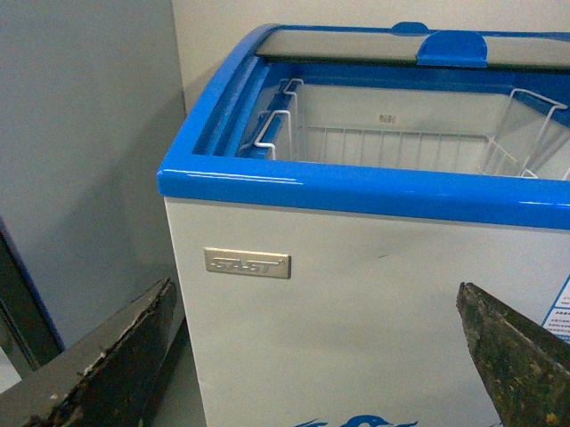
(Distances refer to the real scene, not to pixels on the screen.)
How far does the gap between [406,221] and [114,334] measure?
0.222 m

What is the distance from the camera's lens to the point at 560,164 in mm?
529

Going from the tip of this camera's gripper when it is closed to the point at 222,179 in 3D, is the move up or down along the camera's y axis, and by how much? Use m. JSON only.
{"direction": "up", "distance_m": 0.050}

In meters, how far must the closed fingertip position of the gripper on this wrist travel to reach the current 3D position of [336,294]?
0.206

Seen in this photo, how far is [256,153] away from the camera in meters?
0.373

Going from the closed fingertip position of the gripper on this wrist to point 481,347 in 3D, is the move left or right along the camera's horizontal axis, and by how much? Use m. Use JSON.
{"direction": "right", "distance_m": 0.041}

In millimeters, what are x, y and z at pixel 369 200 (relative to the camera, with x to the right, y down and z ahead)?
(59, -13, 249)

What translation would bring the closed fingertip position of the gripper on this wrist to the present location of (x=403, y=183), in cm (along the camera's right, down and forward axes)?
(7.3, -4.6, 14.4)

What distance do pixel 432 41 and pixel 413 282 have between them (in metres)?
0.322

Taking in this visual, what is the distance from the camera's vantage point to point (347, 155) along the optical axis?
785mm

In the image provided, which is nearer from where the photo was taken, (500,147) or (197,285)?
(197,285)

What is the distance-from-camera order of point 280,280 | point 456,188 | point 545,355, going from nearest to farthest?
point 545,355 → point 456,188 → point 280,280

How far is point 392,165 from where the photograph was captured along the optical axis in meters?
0.786

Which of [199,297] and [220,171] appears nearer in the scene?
[220,171]

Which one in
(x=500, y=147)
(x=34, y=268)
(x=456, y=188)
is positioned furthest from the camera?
(x=500, y=147)

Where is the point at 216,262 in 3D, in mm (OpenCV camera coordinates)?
(-58, 38, 303)

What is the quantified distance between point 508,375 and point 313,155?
2.406 feet

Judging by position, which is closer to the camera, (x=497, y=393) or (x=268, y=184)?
(x=497, y=393)

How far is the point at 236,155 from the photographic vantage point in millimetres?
328

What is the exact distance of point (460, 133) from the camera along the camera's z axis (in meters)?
0.732

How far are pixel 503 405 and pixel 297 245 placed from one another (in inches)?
8.06

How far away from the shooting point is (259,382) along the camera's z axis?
0.374 meters

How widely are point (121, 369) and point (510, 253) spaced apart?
0.275m

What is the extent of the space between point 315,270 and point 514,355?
214 millimetres

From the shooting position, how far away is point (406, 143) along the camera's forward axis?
75.7 cm

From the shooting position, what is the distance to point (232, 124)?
1.149 ft

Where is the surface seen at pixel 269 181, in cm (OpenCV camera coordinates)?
(-1.1, -2.6, 25.4)
